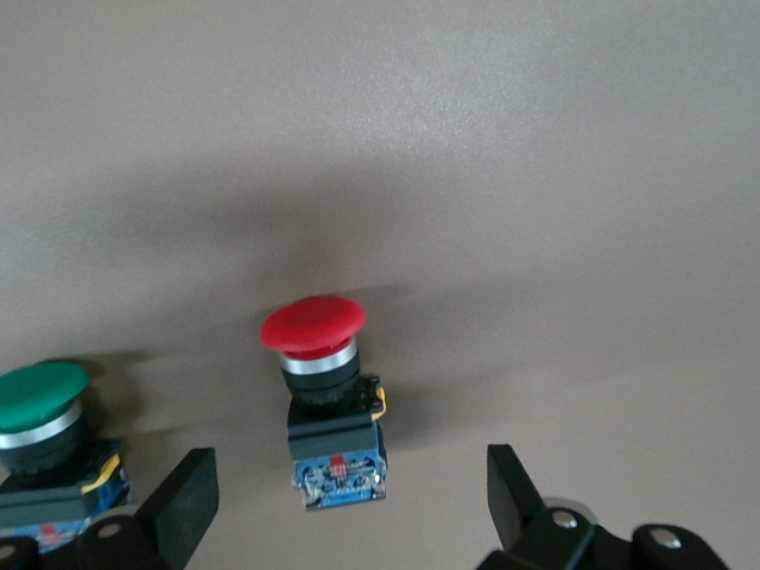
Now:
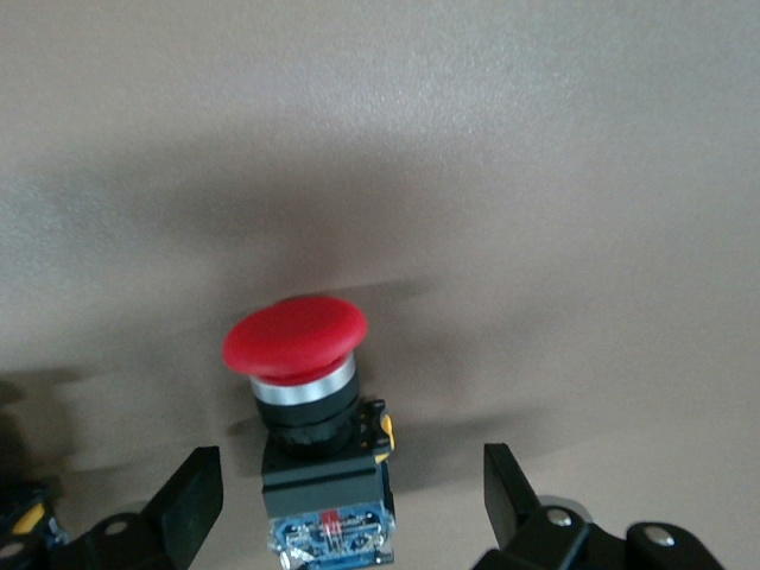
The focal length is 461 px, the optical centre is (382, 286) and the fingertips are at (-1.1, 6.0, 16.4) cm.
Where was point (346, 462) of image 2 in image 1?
[350, 418]
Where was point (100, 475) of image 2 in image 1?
[159, 435]
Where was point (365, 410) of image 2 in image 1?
[364, 383]
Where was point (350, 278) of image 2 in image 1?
[354, 282]
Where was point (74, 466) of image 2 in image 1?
[139, 427]
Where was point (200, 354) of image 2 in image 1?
[238, 340]
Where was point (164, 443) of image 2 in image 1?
[209, 409]
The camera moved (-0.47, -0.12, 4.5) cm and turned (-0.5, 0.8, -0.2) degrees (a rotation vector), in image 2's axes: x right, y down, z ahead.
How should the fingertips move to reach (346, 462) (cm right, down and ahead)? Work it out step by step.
Match in image 1: (350, 418)
Lens distortion: small
Corrected for the turn = (350, 418) rotated by (0.5, -0.8, 0.2) degrees = (343, 414)
Disparity in y = 414 - 462 = -48 px
Pixels from centre = 414 - 286 = 128 px
Depth = (focal length × move down - pixels from centre × move ahead) / disparity = (461 × (-0.12) - 128 × 4.5) / (-48) = (-55.32 - 576) / (-48) = -631.32 / (-48) = 13.2 cm
Right of the camera = (x - centre x) × depth / focal length = (346 - 382) × 13.2 / 461 = -1.0 cm
Down from the camera = (y - centre y) × depth / focal length = (462 - 286) × 13.2 / 461 = 5.0 cm
Offset = (right, down, depth) - fingertips = (-1.0, 5.0, 13.2) - (-1.1, 6.0, 16.4) = (0.1, -1.0, -3.2) cm
Between the fingers? maybe
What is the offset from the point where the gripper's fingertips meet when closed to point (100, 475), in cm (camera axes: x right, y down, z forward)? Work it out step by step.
Match in image 1: (159, 435)
Lens distortion: small
Corrected for the turn = (159, 435) rotated by (0.5, -0.8, 0.2) degrees = (151, 431)
Disparity in x = 151 - 100 = 51 px
Pixels from centre = 151 - 382 = -231 px
Depth = (focal length × move right - pixels from centre × move ahead) / disparity = (461 × (-0.47) - (-231) × 4.5) / 51 = (-216.67 - (-1039.5)) / 51 = 822.83 / 51 = 16.1 cm
Right of the camera ≈ -10.0 cm
Down from the camera ≈ 6.7 cm
Offset = (right, down, depth) - fingertips = (-10.0, 6.7, 16.1) - (-1.1, 6.0, 16.4) = (-8.9, 0.7, -0.3) cm
Between the fingers? no
